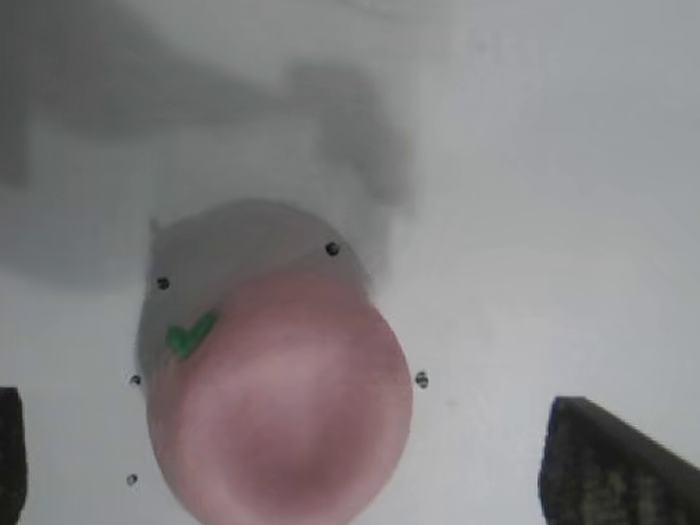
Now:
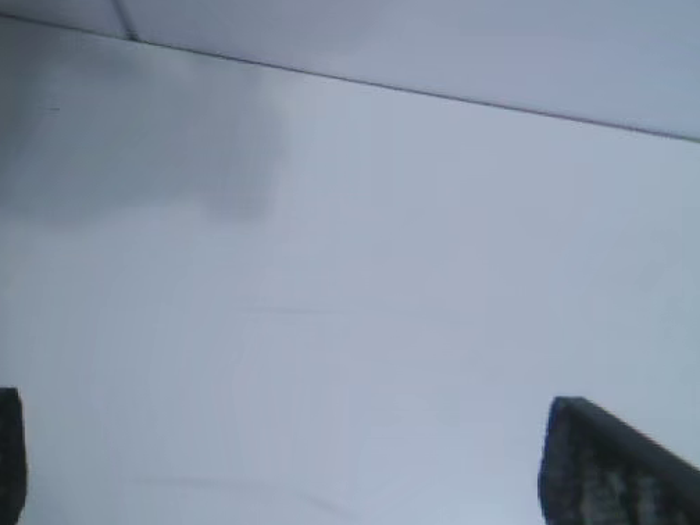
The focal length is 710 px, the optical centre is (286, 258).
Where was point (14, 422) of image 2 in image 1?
on the gripper
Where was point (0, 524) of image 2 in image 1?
on the gripper
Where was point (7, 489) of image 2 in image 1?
on the gripper
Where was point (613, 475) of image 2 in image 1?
on the gripper
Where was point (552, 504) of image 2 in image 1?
on the gripper
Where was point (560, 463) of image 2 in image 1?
on the gripper
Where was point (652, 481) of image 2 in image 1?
on the gripper
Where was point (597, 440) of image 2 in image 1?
on the gripper
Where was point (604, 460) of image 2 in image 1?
on the gripper
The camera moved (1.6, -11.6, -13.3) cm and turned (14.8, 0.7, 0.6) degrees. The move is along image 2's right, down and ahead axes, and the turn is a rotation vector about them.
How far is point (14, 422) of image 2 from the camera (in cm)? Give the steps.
Match in image 1: it moves with the camera, so can't triangulate
Estimated depth ≈ 11.5 cm
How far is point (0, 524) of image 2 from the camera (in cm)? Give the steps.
Match in image 1: it moves with the camera, so can't triangulate
Estimated depth ≈ 11.1 cm
